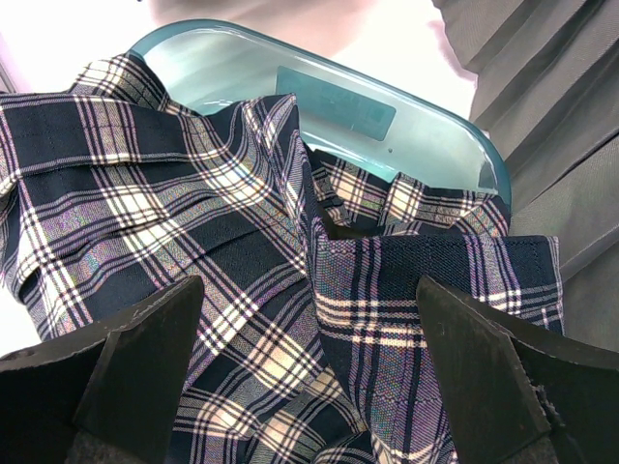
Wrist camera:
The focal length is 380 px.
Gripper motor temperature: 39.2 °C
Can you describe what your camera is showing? My two dark gripper fingers are over a navy and white plaid cloth that is bunched up in and over a translucent teal bin, with grey draped fabric on the right.
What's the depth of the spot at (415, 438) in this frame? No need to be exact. 160 mm.
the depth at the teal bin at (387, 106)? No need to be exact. 369 mm.
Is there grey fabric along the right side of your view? Yes, folded grey fabric hangs along the right side.
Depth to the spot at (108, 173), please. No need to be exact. 294 mm.
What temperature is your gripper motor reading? 39.2 °C
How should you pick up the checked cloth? Pinch a raised fold between the fingers and lift slowly so it doesn't snag or drag the bin along.
